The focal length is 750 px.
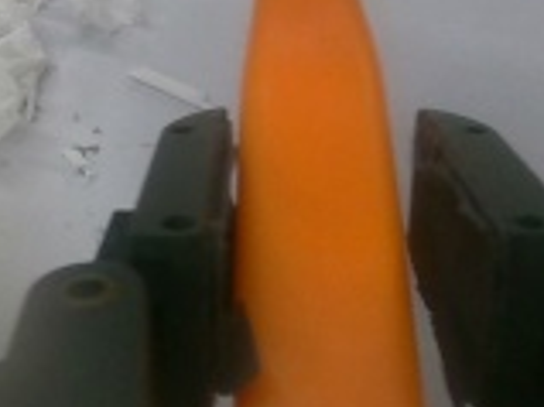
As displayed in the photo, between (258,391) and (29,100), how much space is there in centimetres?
13.4

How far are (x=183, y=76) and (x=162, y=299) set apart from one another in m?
0.12

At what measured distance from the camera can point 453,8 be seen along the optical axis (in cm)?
19.6

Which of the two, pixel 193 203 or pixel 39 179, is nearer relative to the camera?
pixel 193 203

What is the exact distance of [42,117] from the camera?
0.19 m

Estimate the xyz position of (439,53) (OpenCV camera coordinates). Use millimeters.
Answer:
(43, -39, 190)

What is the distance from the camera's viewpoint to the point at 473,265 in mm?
79

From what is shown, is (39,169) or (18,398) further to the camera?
(39,169)

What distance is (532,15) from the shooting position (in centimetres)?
19.3

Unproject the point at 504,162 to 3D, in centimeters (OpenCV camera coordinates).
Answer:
(2.7, -0.5, 8.8)

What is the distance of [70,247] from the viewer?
6.82 inches

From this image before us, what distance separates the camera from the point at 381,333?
0.08 m

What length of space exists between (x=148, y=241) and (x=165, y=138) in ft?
0.09

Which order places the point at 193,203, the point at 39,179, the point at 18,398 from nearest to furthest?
the point at 18,398, the point at 193,203, the point at 39,179

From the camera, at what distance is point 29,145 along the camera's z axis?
18.6 centimetres

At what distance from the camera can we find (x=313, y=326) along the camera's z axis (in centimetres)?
8.2

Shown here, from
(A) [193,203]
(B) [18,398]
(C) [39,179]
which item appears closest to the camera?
(B) [18,398]

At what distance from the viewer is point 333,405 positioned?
0.258 ft

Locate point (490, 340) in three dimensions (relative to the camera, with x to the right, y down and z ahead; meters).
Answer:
(0.022, 0.013, 0.076)

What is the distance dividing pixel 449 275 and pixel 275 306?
0.066 feet

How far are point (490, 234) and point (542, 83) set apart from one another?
122 millimetres

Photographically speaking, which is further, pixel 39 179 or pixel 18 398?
pixel 39 179
